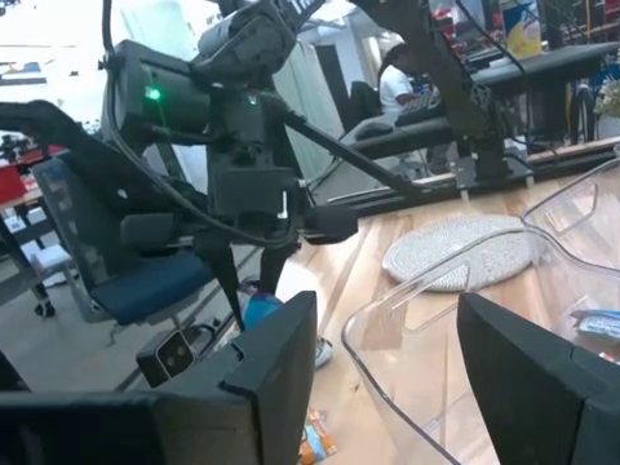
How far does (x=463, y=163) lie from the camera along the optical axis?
0.775 metres

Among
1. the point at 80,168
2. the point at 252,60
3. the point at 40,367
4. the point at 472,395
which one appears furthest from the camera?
the point at 40,367

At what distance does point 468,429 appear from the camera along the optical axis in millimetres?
283

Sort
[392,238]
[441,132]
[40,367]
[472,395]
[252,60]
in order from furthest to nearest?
[40,367]
[441,132]
[392,238]
[252,60]
[472,395]

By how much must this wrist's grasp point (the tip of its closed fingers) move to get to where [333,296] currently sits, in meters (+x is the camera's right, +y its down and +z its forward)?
(0.011, 0.062, 0.427)

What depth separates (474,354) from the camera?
0.302ft

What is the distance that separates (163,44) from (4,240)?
2.095m

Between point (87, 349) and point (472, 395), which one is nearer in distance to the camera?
point (472, 395)

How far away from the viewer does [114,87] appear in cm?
33.7

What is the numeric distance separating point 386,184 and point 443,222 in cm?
16.8

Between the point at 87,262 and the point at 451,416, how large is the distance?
6.394 ft

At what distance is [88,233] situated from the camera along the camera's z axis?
1.934m

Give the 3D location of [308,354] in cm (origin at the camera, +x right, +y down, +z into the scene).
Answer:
(0.0, 2.6, 9.1)

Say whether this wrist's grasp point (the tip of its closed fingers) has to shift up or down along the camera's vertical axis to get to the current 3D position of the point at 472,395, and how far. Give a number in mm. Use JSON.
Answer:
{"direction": "down", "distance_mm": 106}

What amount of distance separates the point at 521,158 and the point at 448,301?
1.302 feet

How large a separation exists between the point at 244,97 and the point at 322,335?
0.836 ft

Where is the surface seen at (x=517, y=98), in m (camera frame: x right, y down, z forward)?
(0.568, -0.366, 1.100)

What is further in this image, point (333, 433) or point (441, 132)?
point (441, 132)

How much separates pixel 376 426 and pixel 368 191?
60.3 centimetres

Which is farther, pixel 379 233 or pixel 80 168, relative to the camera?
pixel 80 168

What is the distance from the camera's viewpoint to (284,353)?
0.073 m

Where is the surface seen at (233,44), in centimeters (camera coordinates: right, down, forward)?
(-6.1, -15.1, 34.4)

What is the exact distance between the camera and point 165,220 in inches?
13.02

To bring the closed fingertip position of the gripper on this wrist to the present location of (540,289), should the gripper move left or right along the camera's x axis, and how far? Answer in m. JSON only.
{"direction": "right", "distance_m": 0.210}

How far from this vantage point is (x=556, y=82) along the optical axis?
1.031 m

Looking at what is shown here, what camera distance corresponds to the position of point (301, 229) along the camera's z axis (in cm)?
36.2

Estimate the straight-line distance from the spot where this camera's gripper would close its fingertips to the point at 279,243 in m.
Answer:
0.234
